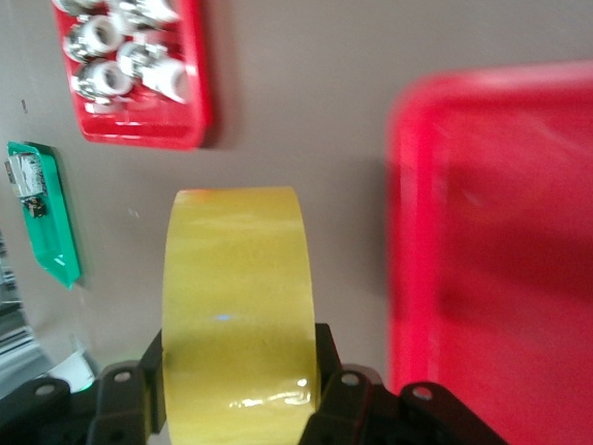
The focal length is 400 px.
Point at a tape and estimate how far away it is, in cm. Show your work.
Position in the image: (240, 364)
Opposite edges: (164, 319), (313, 315)
Apparent size = √((313 - 164)² + (319 - 315)²) = 149 px
Real size ≈ 4.7 cm
Depth = focal length × real size / apparent size = 400 × 4.7 / 149 = 12.6 cm
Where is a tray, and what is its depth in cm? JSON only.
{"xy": [497, 154], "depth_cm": 24.9}
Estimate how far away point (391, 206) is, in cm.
28.1
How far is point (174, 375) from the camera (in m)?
0.12
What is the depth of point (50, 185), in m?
0.83
